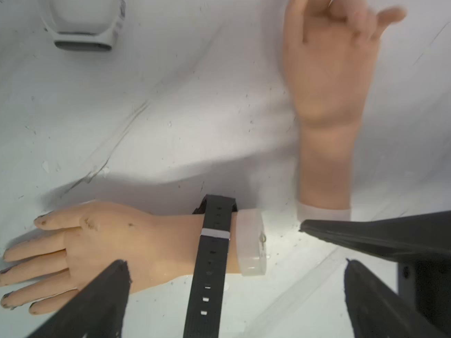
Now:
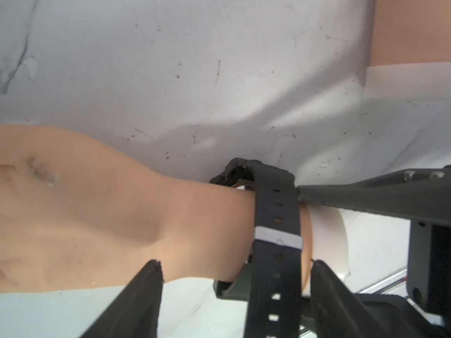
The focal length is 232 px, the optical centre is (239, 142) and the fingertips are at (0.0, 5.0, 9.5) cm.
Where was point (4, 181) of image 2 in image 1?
[77, 236]
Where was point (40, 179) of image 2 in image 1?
[91, 229]
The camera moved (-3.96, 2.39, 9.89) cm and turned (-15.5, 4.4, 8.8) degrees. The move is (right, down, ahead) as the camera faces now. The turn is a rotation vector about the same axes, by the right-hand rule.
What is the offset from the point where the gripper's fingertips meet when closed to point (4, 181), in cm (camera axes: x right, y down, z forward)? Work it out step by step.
Same point in image 1: (77, 236)
Lens distortion: small
Corrected for the turn = (77, 236) rotated by (15.5, -4.4, -8.8) degrees = (76, 196)
Disparity in x = 76 − 4 = 72 px
Pixels from centre = 76 − 239 = -163 px
Depth = (focal length × move right − pixels from centre × move ahead) ÷ disparity = (232 × (-3.96) − (-163) × 9.89) ÷ 72 = (-918.72 − (-1612.07)) ÷ 72 = 693.35 ÷ 72 = 9.6 cm
Right of the camera = (x − centre x) × depth ÷ focal length = (4 − 239) × 9.6 ÷ 232 = -9.7 cm
Down from the camera = (y − centre y) × depth ÷ focal length = (181 − 142) × 9.6 ÷ 232 = 1.6 cm
Offset = (right, down, depth) − fingertips = (-9.7, 1.6, 9.6) − (0.0, 5.0, 9.5) = (-9.7, -3.4, 0.1) cm
Would closing now pinch that exact spot? no
